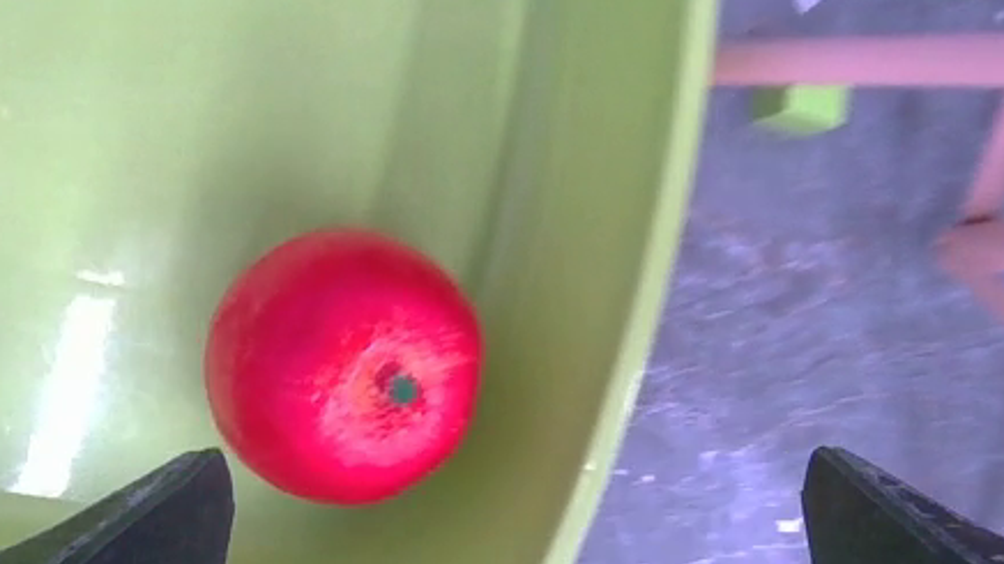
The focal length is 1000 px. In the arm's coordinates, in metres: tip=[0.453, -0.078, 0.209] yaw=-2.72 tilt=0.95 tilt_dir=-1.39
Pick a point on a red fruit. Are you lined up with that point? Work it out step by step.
Red fruit: pixel (339, 367)
Going straight down, the gripper lands at: (382, 431)
Gap right in the picture ≈ -0.011 m
Gap up in the picture ≈ 0.016 m
Picture right, in the arm's axes = (cos(yaw), sin(yaw)) = (cos(-2.72), sin(-2.72)) = (-0.912, -0.409)
Picture up, in the arm's axes = (-sin(yaw), cos(yaw)) = (0.409, -0.912)
Move = gap right × picture right + gap up × picture up = -0.011 × (-0.912, -0.409) + 0.016 × (0.409, -0.912) = (0.017, -0.010) m
Goal = tip + move = (0.453, -0.078) + (0.017, -0.010) = (0.470, -0.088) m
Distance to move = √(0.017² + (-0.010)²) = 0.01972 m
Lined up (within 0.02 m)? 0.01972 < 0.02, so yes
